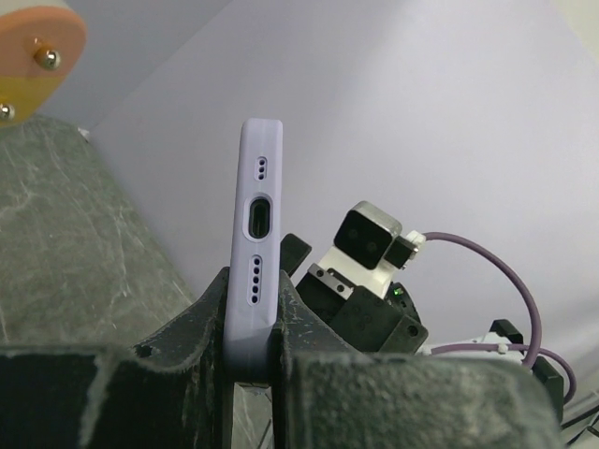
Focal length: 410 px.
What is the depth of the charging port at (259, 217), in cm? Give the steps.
True size ≈ 1.1 cm
Edges: (259, 197), (259, 238)
Size in pixels = 238 - 197 = 41 px
Distance = focal length * true size / size in pixels = 410 * 1.1 / 41 = 11.0 cm
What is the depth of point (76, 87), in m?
0.758
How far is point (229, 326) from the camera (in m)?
0.090
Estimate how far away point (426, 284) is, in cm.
78.6
